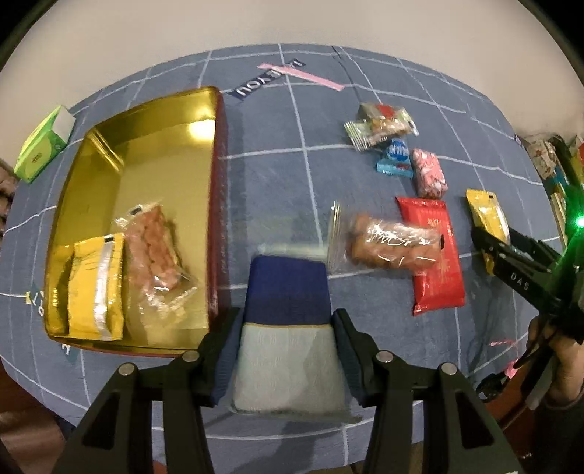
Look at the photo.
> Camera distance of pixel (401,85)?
It's roughly 0.284 meters from the lens.
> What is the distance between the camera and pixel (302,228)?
0.185 meters from the camera.
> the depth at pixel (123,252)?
It's 0.164 meters away.
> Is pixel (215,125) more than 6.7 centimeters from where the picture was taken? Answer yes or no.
yes
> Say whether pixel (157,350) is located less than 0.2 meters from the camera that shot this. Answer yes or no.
yes
